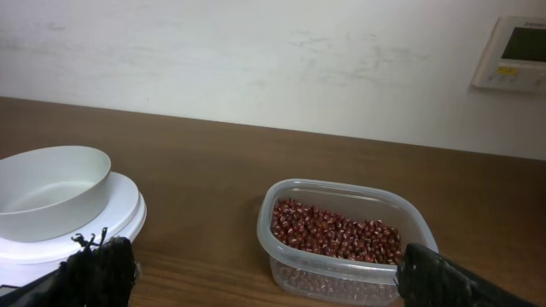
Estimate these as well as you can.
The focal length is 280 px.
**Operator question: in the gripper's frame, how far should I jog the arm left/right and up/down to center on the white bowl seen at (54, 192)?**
It's 9.9 in left and 4.0 in down.

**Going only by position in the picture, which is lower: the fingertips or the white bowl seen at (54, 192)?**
In the picture, the fingertips appear lower than the white bowl seen at (54, 192).

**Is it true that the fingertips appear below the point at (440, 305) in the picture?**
No.

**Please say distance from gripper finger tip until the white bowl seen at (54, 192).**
13.2 in, roughly.

